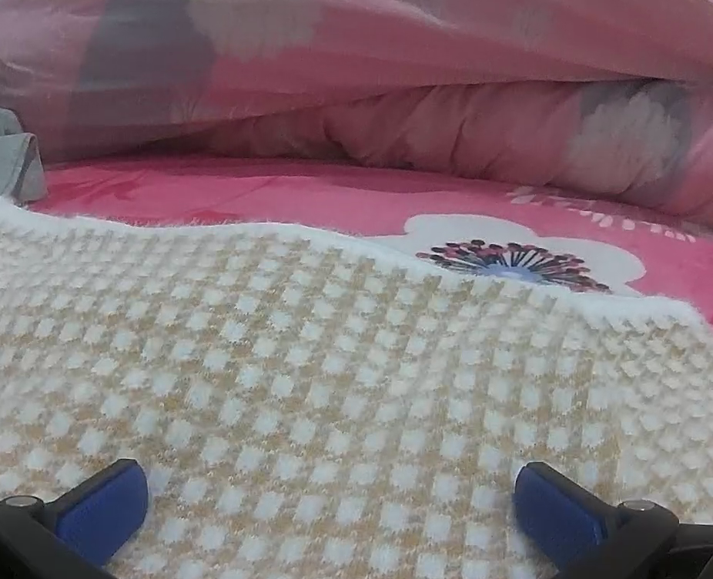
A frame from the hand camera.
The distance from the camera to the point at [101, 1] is 48.0 centimeters.
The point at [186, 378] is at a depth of 16.1 centimeters.
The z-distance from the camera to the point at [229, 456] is 14.5 centimeters.
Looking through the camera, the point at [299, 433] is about 15.6 centimeters away.
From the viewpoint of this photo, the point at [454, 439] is 15.4 centimeters away.
